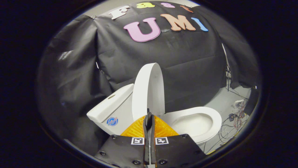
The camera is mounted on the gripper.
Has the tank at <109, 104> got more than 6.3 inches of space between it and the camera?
yes

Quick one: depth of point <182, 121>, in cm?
42.7 centimetres

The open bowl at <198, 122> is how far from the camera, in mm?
373 millimetres

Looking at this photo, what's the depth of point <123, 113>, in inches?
11.6 inches

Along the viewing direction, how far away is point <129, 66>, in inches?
24.6 inches

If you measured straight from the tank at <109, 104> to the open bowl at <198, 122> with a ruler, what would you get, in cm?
51.2 centimetres

